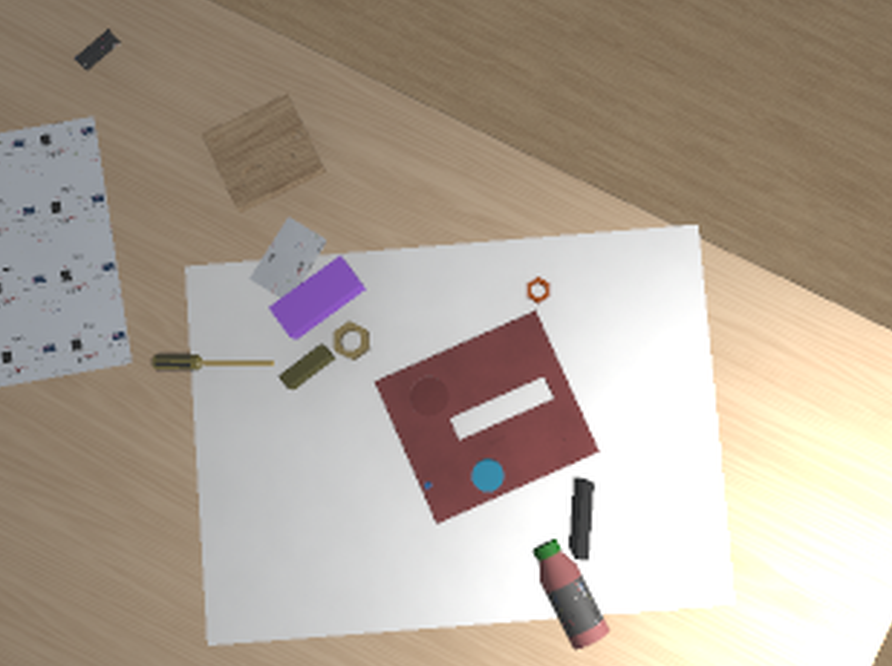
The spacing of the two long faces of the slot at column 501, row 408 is 3 centimetres.
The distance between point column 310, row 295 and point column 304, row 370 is 8 centimetres.
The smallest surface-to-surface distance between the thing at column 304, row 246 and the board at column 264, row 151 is 3 centimetres.
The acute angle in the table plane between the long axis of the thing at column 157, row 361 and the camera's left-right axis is 1 degree.
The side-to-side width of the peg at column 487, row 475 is 3 centimetres.
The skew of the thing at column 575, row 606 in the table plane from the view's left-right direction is 64 degrees.
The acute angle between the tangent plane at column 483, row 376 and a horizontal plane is 0 degrees.
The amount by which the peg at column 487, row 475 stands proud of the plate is 6 centimetres.
